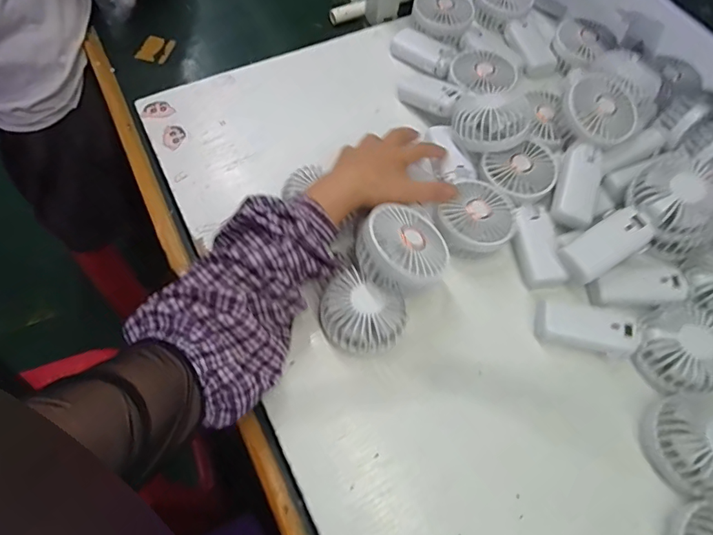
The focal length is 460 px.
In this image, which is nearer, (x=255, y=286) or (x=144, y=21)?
(x=255, y=286)

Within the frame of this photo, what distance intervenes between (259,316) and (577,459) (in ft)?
1.050

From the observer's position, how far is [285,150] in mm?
582

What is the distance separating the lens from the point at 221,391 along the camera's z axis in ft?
1.218

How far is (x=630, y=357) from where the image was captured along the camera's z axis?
460mm

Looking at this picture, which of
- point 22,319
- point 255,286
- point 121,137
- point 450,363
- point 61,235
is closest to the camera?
point 255,286

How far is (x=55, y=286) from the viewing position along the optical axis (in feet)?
4.596

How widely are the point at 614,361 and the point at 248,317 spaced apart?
0.359 metres

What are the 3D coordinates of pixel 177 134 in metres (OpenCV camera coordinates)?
(-0.225, -0.167, 0.581)

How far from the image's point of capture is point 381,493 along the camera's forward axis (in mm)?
405

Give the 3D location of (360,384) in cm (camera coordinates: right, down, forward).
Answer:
(0.4, 11.4, 44.9)

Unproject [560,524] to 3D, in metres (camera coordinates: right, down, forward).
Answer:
(0.178, 0.225, 0.404)

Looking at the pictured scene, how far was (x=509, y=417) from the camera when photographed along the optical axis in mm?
439

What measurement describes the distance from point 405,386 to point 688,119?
46.2 cm

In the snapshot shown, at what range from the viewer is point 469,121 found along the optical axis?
0.529m

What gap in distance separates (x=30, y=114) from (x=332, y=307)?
2.079 ft

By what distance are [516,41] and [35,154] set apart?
32.36 inches

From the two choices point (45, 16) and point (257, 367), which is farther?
point (45, 16)

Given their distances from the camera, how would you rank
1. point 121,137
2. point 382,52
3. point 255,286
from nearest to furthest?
point 255,286
point 121,137
point 382,52

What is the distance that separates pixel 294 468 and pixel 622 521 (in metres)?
0.293

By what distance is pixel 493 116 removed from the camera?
1.683ft

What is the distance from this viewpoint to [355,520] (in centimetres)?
39.3

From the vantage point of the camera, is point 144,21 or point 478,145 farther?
point 144,21
